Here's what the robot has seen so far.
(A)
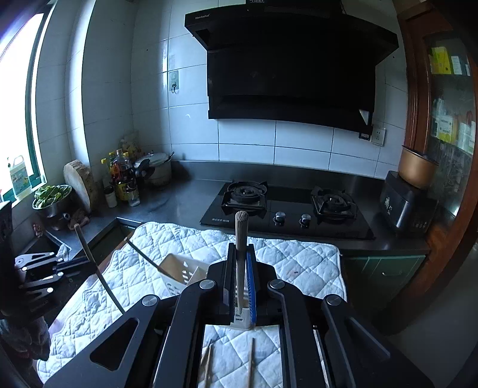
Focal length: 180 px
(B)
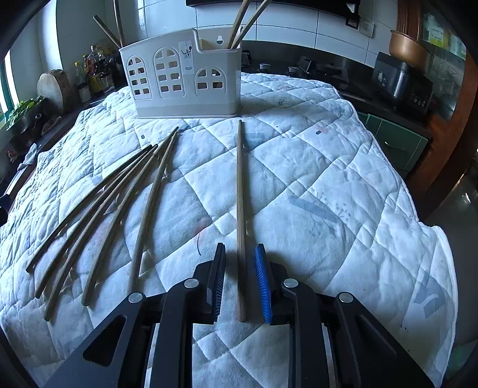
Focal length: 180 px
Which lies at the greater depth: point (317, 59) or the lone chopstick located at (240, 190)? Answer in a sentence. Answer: It would be point (317, 59).
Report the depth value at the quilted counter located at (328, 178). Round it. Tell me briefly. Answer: Somewhere near 18 cm.
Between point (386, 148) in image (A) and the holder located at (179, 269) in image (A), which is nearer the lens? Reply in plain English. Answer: The holder located at (179, 269) in image (A), by the look of it.
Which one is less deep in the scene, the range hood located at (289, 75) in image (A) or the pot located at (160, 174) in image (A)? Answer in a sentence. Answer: The range hood is in front.
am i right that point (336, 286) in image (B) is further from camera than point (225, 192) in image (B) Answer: nope
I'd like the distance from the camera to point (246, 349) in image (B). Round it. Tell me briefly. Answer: Looks like 9 cm.
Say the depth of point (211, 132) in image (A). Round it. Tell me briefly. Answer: Looks like 102 cm.
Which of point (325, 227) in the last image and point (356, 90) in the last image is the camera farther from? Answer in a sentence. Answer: I'd go with point (356, 90) in the last image.
